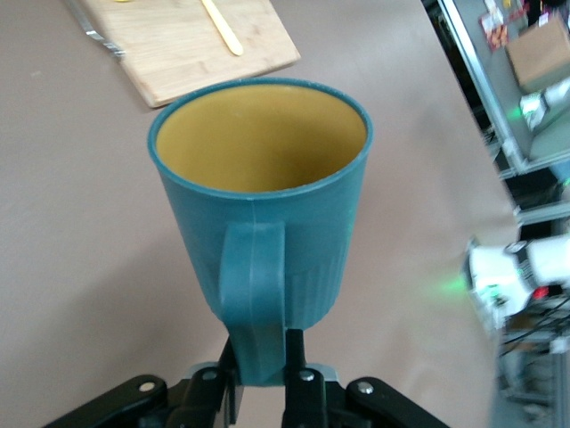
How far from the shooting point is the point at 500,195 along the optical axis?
1.364 meters

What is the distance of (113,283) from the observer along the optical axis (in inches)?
12.86

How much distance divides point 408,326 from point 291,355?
59.3 cm

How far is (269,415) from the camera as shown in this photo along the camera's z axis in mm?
404

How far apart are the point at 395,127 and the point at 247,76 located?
1.572 feet

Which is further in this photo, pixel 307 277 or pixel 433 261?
pixel 433 261

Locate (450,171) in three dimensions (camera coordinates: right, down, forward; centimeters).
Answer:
(49.2, -14.0, 104.0)

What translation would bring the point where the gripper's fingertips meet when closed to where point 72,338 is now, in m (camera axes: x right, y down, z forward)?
(-0.174, 0.041, 0.129)

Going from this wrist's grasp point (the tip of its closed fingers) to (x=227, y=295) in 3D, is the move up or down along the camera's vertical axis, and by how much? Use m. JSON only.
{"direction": "up", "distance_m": 0.040}

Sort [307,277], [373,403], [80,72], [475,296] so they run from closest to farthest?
[373,403]
[307,277]
[80,72]
[475,296]

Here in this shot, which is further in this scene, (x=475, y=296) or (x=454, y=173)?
(x=454, y=173)

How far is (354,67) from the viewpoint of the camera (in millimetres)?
785

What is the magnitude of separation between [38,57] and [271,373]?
379mm

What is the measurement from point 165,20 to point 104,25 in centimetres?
7.8

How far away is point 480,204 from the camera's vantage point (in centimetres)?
116.3

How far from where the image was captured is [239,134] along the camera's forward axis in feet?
0.523

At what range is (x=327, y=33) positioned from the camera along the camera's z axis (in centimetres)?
74.2

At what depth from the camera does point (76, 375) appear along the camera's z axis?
0.946ft

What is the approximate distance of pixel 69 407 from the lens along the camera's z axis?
28.0 centimetres

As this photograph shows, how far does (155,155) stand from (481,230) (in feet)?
3.906

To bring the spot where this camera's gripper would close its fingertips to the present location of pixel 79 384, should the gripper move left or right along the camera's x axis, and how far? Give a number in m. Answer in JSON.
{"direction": "left", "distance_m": 0.165}

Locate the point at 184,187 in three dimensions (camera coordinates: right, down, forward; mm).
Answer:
(-32, -9, 107)

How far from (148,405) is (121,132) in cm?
33.4

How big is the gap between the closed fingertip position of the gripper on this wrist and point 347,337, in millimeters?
402

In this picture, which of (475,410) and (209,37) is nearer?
(209,37)

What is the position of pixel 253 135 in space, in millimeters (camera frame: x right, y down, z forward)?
(-16, -38, 162)

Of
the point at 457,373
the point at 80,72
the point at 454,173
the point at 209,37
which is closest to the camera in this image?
the point at 80,72
